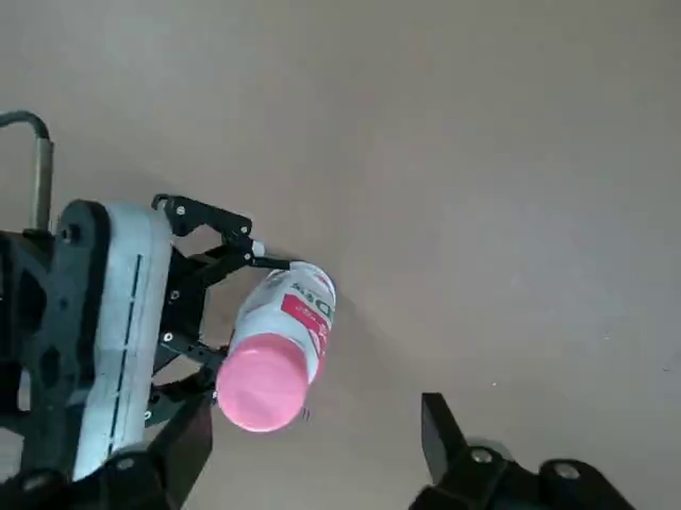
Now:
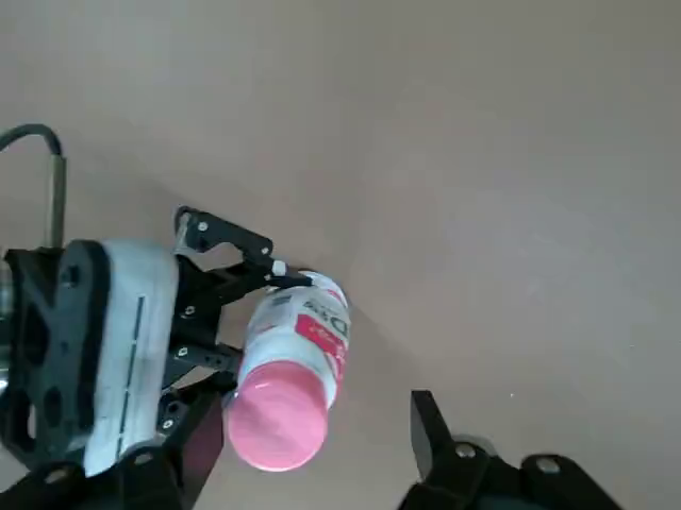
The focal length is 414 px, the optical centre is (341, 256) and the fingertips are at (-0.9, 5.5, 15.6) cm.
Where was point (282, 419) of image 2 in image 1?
[267, 383]
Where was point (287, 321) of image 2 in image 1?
[274, 300]
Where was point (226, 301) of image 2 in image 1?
[209, 282]
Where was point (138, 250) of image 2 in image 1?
[137, 209]
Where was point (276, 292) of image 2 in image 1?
[265, 282]
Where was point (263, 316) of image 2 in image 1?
[251, 301]
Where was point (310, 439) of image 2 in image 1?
[291, 402]
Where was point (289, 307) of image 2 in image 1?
[277, 289]
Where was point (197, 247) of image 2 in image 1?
[177, 230]
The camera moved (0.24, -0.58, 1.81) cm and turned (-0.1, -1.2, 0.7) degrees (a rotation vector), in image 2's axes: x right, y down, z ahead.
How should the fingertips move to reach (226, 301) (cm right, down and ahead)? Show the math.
In image 1: (209, 282)
Lens distortion: too large to triangulate
Depth by eye ≈ 23.1 cm
Right of the camera = (x - centre x) · depth / focal length = (226 - 341) · 23.1 / 414 = -6.4 cm
Down from the camera = (y - centre y) · depth / focal length = (301 - 256) · 23.1 / 414 = 2.5 cm
From the fingertips = (right, down, depth) - fingertips = (-6.4, 2.5, 23.1) - (-0.9, 5.5, 15.6) = (-5.5, -3.0, 7.5) cm
Between the fingers? no
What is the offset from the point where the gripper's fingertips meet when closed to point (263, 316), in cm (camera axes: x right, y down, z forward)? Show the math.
In image 1: (251, 301)
Lens distortion: small
Corrected for the turn = (251, 301) rotated by (0.1, 1.2, -0.7) degrees = (261, 301)
Parallax in y = 301 - 316 = -15 px
Pixels from centre = 301 - 256 = 45 px
Depth = (focal length · move down - pixels from centre · move ahead) / parallax = (414 · (-0.58) - 45 · 1.81) / (-15) = (-240.12 - 81.45) / (-15) = -321.57 / (-15) = 21.4 cm
Right of the camera = (x - centre x) · depth / focal length = (263 - 341) · 21.4 / 414 = -4.0 cm
Down from the camera = (y - centre y) · depth / focal length = (316 - 256) · 21.4 / 414 = 3.1 cm
From the fingertips = (right, down, depth) - fingertips = (-4.0, 3.1, 21.4) - (-0.9, 5.5, 15.6) = (-3.1, -2.4, 5.8) cm
Between the fingers? no
